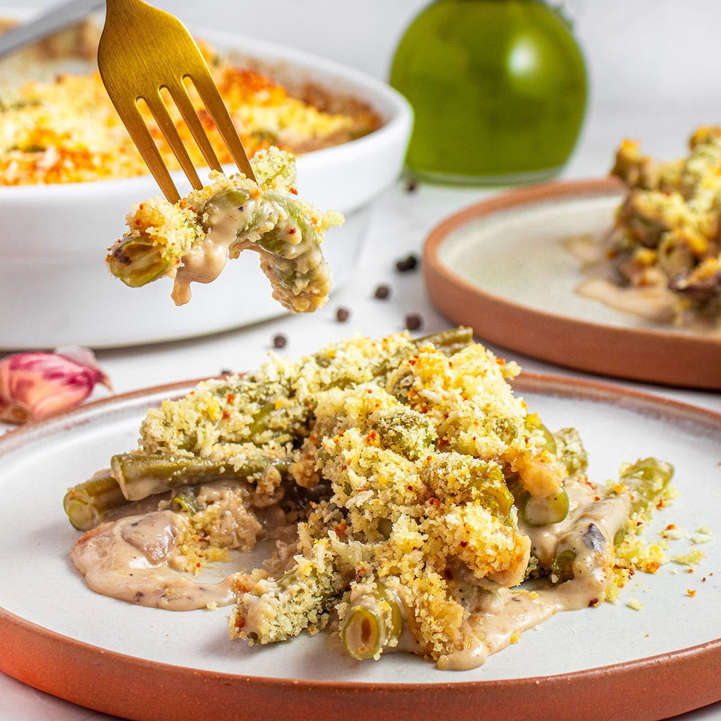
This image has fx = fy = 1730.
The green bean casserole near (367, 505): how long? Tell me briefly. It's 5.8 in long.
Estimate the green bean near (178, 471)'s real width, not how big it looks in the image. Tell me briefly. Somewhere near 0.3 in.
